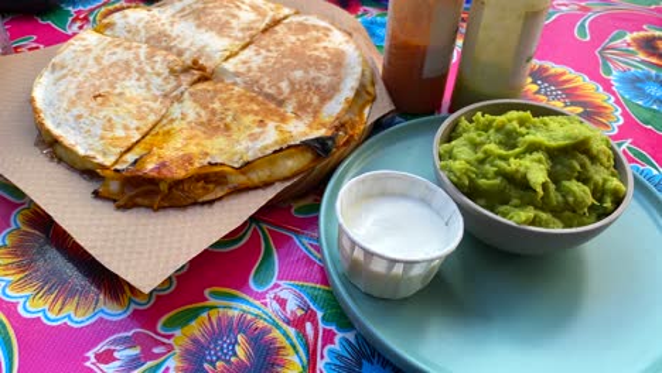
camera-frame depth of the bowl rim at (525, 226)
About 46.9 centimeters.
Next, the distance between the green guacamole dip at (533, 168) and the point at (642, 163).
About 18.1 centimeters.
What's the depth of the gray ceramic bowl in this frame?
About 47.3 centimeters.
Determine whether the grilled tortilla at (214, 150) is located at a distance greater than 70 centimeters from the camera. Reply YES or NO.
NO.
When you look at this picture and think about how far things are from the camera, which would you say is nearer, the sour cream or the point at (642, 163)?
The sour cream.
